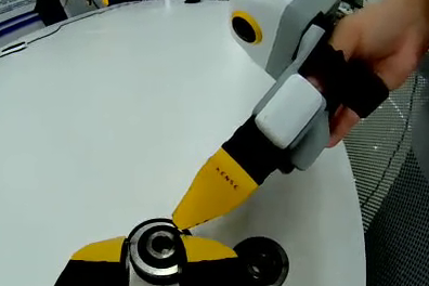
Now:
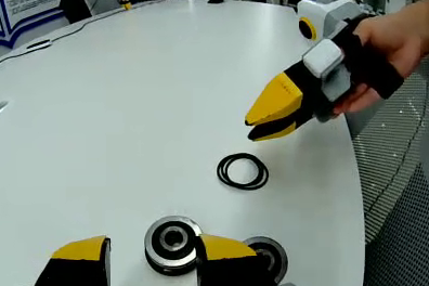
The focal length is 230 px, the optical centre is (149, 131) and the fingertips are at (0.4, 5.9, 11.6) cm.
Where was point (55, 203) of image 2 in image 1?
[33, 210]
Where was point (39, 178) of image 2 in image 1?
[15, 184]
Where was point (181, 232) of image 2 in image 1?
[170, 237]
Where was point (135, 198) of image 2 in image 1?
[117, 202]
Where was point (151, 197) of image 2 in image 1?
[133, 201]
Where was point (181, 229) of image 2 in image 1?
[169, 233]
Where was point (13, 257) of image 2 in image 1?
out of view
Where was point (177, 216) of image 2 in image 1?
[163, 219]
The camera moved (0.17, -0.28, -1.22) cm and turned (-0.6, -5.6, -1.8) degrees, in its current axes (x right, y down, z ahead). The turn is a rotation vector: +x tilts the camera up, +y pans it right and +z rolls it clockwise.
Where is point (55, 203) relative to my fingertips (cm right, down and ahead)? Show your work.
In image 1: (33, 210)
Lens distortion: too large to triangulate
Depth by eye ≈ 20.8 cm
Right of the camera ≈ -9.4 cm
Down from the camera ≈ 7.1 cm
From the fingertips = (right, down, depth) - fingertips = (-9.4, 7.1, 20.8) - (0.4, 5.9, 11.6) = (-9.8, 1.2, 9.2) cm
Between the fingers? no
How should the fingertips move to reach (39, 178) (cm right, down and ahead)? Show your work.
In image 1: (15, 184)
Lens distortion: too large to triangulate
Depth by eye ≈ 23.7 cm
Right of the camera ≈ -12.6 cm
Down from the camera ≈ 5.3 cm
From the fingertips = (right, down, depth) - fingertips = (-12.6, 5.3, 23.7) - (0.4, 5.9, 11.6) = (-13.0, -0.6, 12.1) cm
Between the fingers? no
